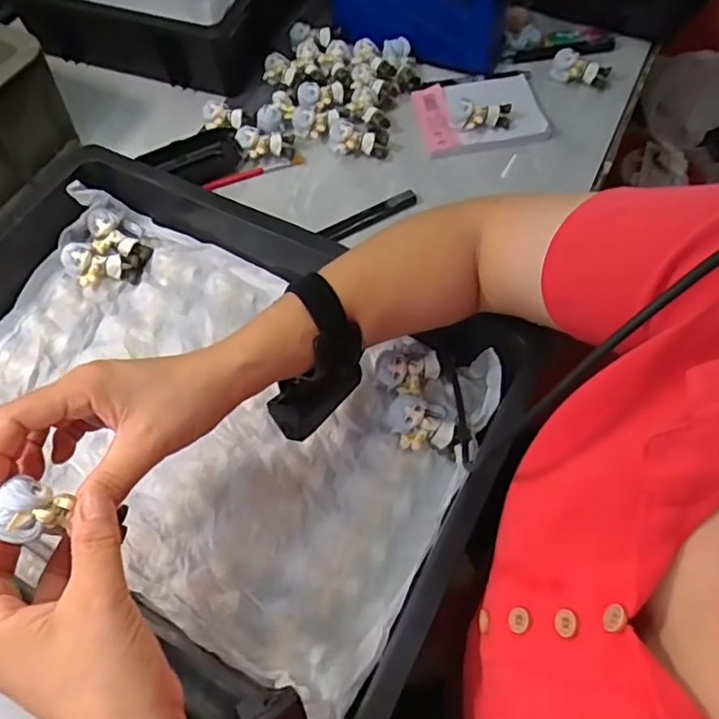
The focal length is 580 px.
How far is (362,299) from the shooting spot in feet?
1.178

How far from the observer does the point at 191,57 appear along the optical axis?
23.07 inches

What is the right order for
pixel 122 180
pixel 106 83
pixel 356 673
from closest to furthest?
pixel 356 673, pixel 122 180, pixel 106 83

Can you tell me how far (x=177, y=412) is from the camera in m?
0.307

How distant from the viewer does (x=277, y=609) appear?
15.05 inches

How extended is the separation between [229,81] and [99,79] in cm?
15.3

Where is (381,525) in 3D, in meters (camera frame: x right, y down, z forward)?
(0.015, 0.116, 0.406)

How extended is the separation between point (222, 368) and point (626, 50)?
502 millimetres

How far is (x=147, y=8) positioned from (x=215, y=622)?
1.772 ft

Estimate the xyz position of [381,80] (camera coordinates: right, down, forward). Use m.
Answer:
(0.022, -0.272, 0.565)

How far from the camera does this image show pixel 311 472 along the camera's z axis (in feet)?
1.412

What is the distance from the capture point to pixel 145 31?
56.7cm

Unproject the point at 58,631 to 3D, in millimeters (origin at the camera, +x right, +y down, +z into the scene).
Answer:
(-120, 109, 232)

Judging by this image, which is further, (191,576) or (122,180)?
(122,180)

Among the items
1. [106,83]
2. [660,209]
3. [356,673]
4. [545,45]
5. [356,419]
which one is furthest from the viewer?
[106,83]

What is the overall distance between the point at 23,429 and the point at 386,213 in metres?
0.370

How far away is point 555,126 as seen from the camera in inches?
21.79

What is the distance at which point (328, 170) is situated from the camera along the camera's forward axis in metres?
0.578

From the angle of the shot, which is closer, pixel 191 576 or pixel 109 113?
pixel 191 576

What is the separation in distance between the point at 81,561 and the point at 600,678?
221 millimetres

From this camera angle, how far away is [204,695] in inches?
12.43

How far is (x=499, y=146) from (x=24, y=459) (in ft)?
1.554

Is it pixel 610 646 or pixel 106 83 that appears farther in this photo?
pixel 106 83
